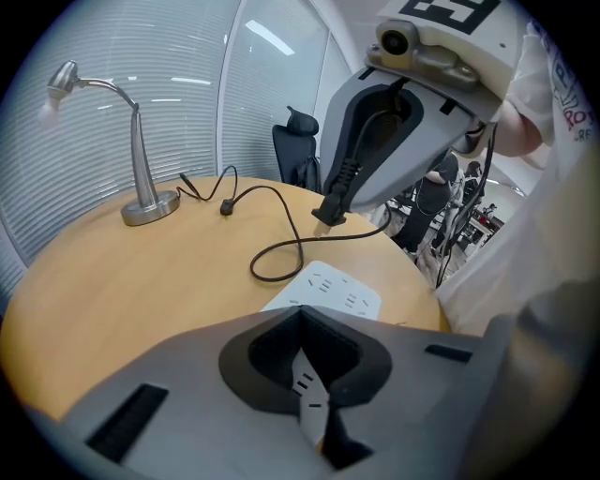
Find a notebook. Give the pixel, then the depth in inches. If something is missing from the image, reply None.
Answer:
None
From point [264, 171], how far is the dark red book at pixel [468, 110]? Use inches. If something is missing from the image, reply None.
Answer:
None
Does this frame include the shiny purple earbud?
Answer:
No
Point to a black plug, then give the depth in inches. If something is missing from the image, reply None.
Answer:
[331, 213], 3.6 in
